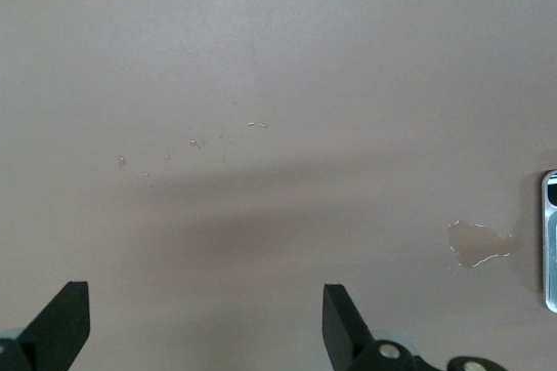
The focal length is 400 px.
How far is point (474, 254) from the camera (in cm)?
55.4
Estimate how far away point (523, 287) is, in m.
0.559
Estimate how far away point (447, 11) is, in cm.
50.8
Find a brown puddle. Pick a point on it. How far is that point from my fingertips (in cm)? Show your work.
Where the fingertips would meet: pixel (207, 293), depth ~ 16.4 cm
Brown puddle: pixel (476, 243), depth ~ 55.2 cm
Ahead = object depth - fingertip depth = 55.2 - 16.4 = 38.8 cm
Right of the fingertips ~ 35.3 cm
Down from the fingertips ~ 7.9 cm
Total distance = sqrt(ahead**2 + right**2 + down**2) = sqrt(38.8**2 + 35.3**2 + 7.9**2) = 53.0 cm
